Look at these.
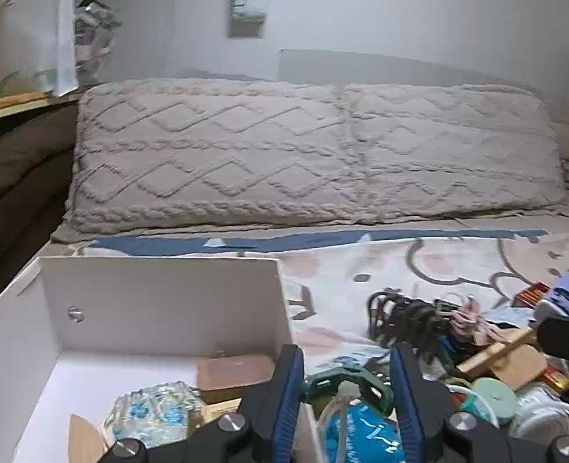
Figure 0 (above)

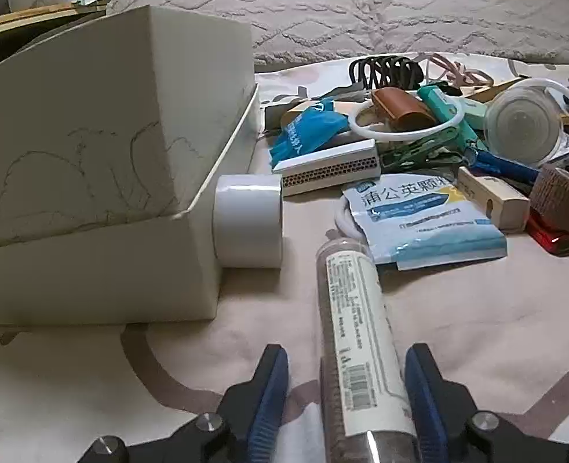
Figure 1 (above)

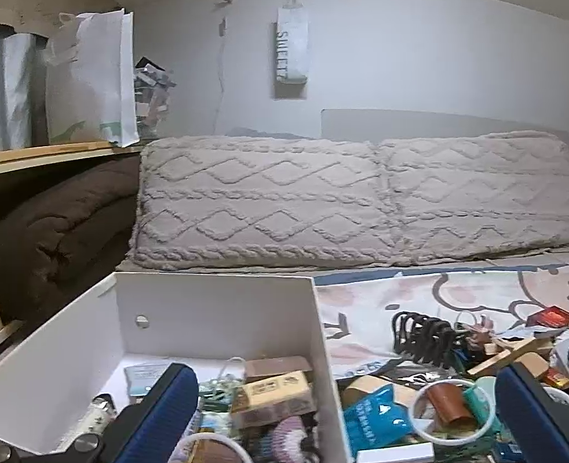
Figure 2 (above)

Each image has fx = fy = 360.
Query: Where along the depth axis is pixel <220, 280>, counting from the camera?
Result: About 41.9 centimetres.
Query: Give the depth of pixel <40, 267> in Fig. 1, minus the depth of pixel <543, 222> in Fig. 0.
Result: -61.9 centimetres.
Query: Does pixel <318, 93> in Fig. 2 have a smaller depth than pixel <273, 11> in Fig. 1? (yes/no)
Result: No.
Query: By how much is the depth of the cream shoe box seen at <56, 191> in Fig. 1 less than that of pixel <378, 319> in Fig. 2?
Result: 40.6 centimetres.
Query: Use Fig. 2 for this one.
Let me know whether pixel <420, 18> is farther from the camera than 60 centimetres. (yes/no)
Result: Yes.
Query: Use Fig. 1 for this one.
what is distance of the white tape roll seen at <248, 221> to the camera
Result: About 14.6 centimetres.
